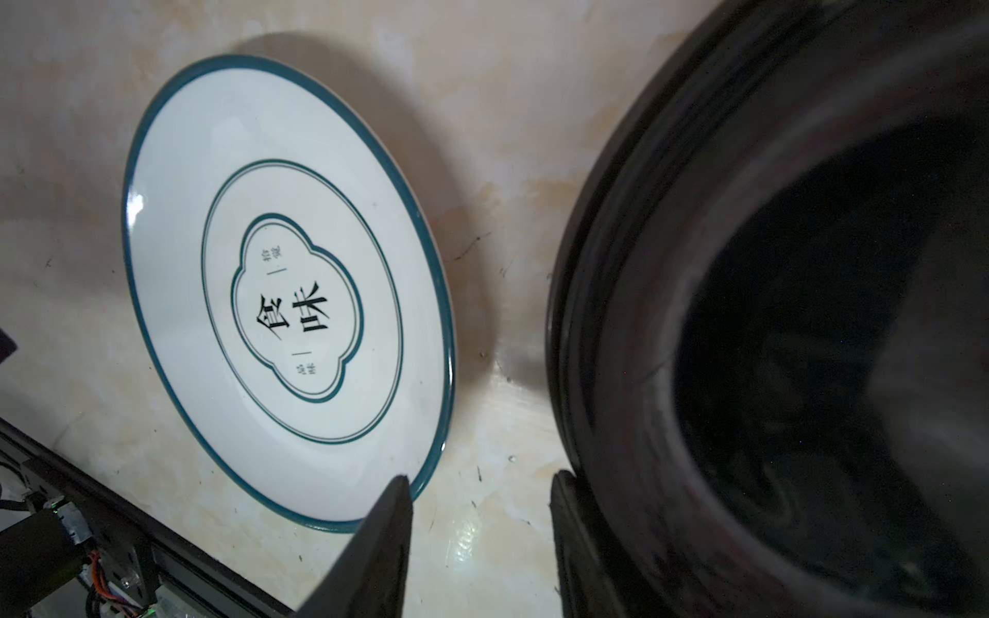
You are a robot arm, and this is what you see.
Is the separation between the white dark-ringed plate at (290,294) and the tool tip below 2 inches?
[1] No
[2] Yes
1
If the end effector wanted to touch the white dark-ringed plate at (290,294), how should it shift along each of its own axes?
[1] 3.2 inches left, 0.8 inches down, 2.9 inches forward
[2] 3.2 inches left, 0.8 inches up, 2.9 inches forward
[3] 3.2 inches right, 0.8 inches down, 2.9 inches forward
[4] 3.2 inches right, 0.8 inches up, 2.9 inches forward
2
